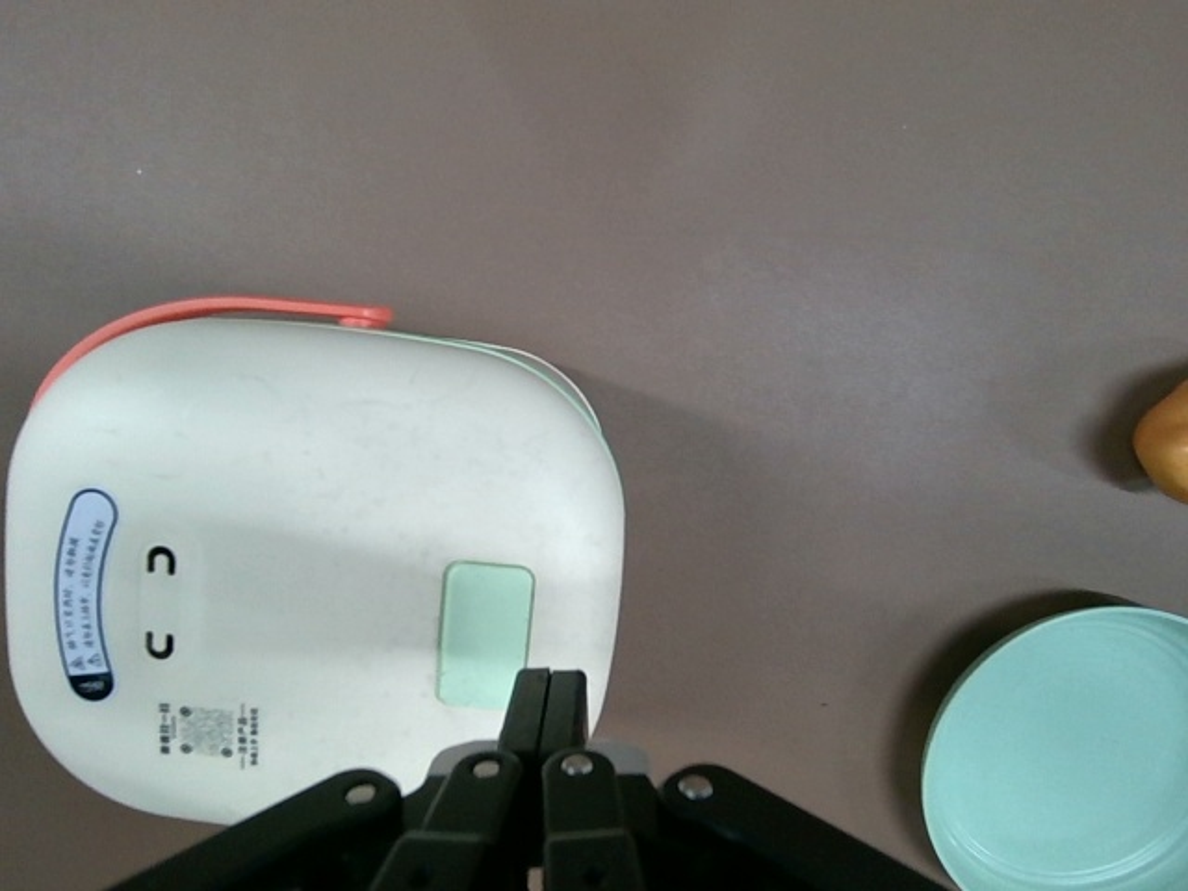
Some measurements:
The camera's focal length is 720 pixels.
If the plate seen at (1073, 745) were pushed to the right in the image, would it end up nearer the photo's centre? no
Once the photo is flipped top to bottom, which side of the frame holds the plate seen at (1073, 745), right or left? right
